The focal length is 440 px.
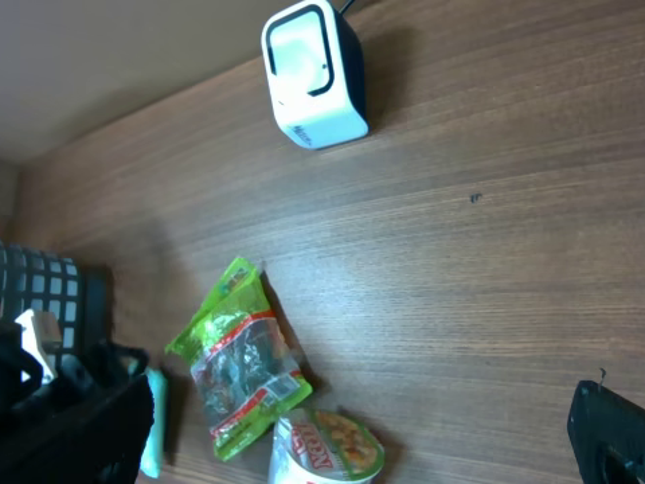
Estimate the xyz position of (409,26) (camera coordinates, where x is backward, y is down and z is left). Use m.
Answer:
(-0.452, -0.228, -0.092)

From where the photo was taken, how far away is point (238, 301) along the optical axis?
1.552ft

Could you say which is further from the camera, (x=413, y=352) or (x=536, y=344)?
(x=413, y=352)

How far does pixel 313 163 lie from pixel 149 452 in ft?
1.287

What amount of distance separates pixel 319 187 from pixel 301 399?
22.2 cm

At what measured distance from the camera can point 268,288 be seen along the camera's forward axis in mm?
501

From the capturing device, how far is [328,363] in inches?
17.23

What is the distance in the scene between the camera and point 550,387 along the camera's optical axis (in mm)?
319

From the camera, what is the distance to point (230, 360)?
0.466 m

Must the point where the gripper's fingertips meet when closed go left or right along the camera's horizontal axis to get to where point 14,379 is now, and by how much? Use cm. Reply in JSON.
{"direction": "left", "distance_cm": 23.9}

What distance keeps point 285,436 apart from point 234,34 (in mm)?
467

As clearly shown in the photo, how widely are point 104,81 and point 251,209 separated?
32.4 cm

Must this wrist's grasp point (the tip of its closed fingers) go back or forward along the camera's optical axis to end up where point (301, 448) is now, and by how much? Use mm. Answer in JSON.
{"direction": "forward", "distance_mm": 250}

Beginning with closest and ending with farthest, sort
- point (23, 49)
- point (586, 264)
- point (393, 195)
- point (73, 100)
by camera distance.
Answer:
point (586, 264) → point (393, 195) → point (23, 49) → point (73, 100)

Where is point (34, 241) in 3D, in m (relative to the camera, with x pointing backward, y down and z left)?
(-0.855, -0.001, 0.534)

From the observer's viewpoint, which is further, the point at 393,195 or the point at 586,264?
the point at 393,195

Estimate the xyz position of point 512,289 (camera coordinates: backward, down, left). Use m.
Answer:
(-0.347, 0.039, -0.157)

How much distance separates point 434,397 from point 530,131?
0.244m

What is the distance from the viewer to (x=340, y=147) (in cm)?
47.7

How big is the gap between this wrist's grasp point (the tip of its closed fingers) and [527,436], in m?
0.296

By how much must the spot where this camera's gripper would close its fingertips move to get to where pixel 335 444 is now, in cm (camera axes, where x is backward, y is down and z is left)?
(-26.5, 13.2, -0.3)

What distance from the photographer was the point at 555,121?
34.9 cm

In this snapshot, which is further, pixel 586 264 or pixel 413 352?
pixel 413 352

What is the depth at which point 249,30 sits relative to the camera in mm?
545

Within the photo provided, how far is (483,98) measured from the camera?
390 millimetres

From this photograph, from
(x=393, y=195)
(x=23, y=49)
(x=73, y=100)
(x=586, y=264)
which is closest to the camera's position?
(x=586, y=264)

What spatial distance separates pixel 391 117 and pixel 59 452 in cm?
42.2
